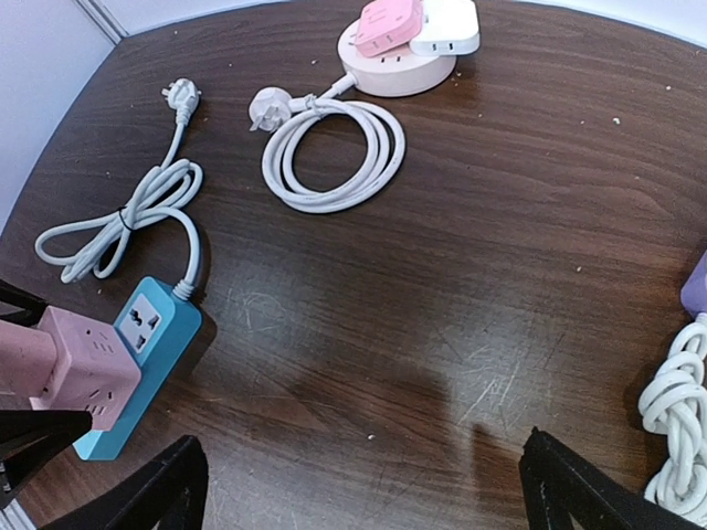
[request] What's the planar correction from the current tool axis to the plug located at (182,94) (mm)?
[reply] left by 188, then up by 114
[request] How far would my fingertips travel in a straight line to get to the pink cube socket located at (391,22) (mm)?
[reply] 284
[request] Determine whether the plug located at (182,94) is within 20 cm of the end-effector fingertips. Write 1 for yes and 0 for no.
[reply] 0
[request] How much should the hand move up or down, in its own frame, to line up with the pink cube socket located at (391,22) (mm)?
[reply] up by 157
